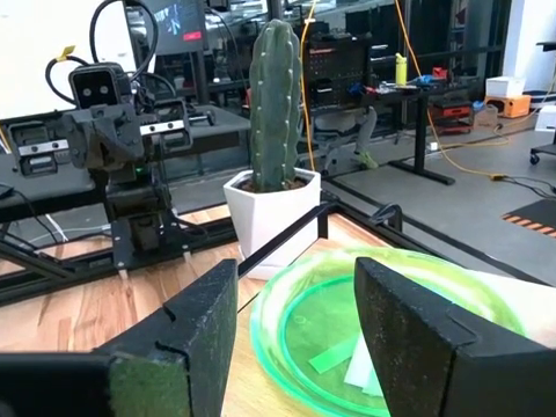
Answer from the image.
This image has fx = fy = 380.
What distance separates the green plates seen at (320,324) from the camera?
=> 249 millimeters
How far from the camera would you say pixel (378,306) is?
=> 90 millimeters
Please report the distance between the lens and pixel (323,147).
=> 3573 millimeters
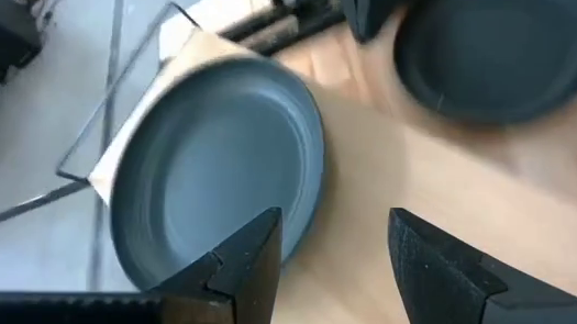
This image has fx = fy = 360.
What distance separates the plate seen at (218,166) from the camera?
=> 277 millimeters
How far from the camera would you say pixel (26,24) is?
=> 2894 millimeters
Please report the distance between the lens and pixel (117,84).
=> 2197 millimeters
